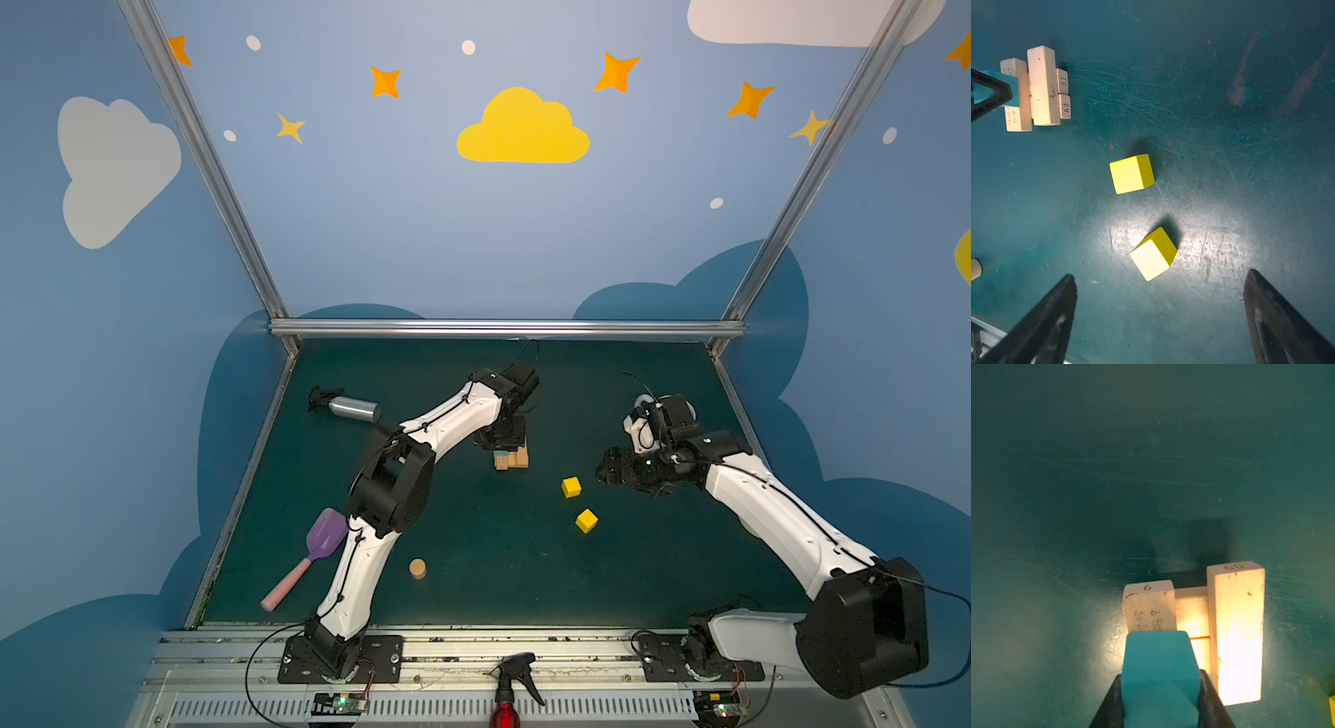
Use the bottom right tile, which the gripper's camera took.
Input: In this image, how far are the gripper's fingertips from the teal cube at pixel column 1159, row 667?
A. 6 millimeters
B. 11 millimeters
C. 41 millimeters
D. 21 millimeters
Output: D.
